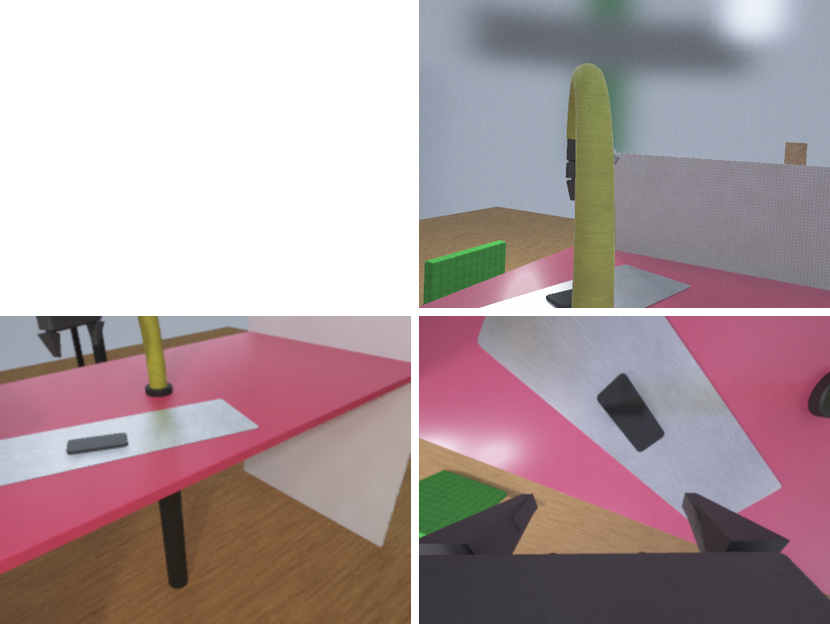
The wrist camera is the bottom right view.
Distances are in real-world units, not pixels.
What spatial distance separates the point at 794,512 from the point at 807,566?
12.98 inches

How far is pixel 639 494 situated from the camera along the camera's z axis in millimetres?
396

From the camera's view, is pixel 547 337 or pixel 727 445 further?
pixel 727 445

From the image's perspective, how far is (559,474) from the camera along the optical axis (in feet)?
1.21

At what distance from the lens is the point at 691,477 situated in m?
0.37

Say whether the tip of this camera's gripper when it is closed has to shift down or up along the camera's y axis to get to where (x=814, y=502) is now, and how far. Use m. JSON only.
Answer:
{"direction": "down", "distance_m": 0.066}

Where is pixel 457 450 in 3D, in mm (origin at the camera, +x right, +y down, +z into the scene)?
(-380, -45, 340)

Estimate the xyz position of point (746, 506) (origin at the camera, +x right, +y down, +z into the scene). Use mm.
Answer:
(335, 99, 409)

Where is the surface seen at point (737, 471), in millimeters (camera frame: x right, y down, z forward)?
(271, 4, 357)

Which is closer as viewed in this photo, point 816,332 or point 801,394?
point 816,332

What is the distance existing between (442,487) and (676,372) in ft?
6.36

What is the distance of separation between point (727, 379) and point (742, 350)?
43 mm

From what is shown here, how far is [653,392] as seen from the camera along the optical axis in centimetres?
27.8

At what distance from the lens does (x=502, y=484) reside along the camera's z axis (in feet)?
4.80

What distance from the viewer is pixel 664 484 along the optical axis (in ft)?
1.24

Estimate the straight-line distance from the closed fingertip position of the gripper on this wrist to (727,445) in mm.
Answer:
329

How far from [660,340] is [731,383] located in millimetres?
150

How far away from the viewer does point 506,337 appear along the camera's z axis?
24.2cm

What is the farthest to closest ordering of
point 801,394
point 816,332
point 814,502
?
point 814,502 > point 801,394 > point 816,332

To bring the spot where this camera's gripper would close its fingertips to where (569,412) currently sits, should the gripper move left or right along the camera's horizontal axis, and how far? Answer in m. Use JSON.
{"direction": "left", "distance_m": 0.100}

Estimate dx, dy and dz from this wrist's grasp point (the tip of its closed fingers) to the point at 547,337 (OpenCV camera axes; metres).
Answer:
(-0.114, -0.237, 0.133)

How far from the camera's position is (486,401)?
29.0cm

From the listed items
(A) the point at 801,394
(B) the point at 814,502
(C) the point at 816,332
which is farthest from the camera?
(B) the point at 814,502

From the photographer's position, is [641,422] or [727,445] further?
[727,445]

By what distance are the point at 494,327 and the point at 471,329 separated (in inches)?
1.58

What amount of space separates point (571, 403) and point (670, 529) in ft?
1.41

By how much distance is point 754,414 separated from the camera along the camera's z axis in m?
0.30
